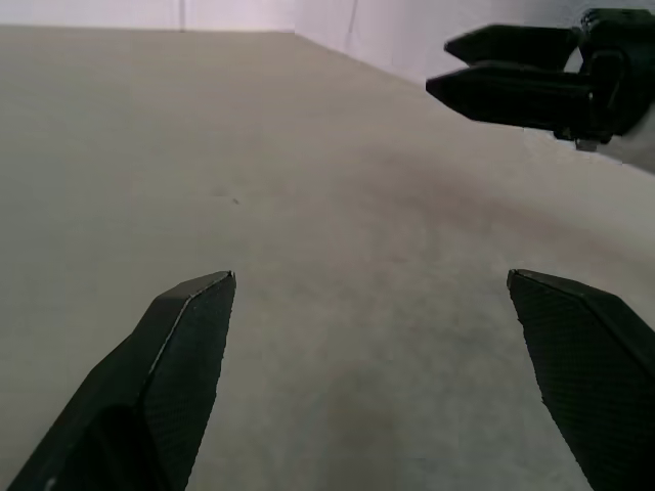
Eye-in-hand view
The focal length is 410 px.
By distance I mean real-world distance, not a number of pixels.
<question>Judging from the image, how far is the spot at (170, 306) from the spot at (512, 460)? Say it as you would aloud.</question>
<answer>fourteen centimetres</answer>
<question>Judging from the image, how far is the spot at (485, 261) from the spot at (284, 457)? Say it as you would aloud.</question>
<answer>eighteen centimetres</answer>
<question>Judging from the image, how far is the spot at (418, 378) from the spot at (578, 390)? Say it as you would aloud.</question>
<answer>ten centimetres</answer>
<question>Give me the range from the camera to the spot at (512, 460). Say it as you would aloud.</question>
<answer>fifteen centimetres</answer>
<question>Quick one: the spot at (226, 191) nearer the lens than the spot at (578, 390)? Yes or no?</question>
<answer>no</answer>
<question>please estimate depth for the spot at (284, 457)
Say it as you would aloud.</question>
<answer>thirteen centimetres</answer>
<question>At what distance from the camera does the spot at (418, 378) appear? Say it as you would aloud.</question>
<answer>seventeen centimetres</answer>
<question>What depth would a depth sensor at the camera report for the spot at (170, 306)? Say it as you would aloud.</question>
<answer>seven centimetres</answer>
